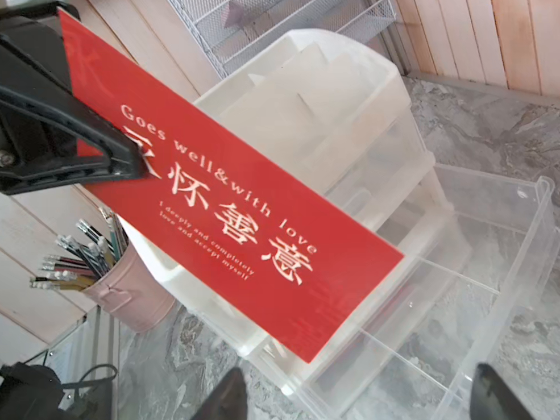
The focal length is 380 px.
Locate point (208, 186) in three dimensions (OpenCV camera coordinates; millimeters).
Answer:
(-27, -10, 167)

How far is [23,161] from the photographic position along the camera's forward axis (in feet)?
0.652

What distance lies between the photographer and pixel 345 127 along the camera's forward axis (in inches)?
11.41

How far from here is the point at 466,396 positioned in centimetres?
29.8

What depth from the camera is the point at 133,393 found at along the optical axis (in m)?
0.610

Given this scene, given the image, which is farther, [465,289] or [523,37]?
[523,37]

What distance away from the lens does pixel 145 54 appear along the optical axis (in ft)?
2.237

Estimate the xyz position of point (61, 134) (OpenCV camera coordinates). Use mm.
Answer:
(-94, -33, 193)

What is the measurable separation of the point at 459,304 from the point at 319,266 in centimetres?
29.4

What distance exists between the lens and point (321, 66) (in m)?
0.368

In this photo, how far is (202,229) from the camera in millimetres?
184

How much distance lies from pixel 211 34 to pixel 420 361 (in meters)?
0.538

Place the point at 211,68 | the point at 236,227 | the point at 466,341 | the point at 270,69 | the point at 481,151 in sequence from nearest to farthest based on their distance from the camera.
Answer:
1. the point at 236,227
2. the point at 466,341
3. the point at 270,69
4. the point at 481,151
5. the point at 211,68

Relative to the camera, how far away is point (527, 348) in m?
0.314

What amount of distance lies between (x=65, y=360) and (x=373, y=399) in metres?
0.598

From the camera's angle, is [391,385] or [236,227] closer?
[236,227]

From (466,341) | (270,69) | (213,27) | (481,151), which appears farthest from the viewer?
(213,27)

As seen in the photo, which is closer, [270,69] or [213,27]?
[270,69]

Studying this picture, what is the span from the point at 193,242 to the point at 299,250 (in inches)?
2.32

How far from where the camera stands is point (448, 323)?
0.377 metres

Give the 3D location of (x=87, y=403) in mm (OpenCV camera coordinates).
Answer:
(-256, 249, 636)

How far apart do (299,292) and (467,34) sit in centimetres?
65.9

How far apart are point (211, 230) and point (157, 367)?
1.629ft
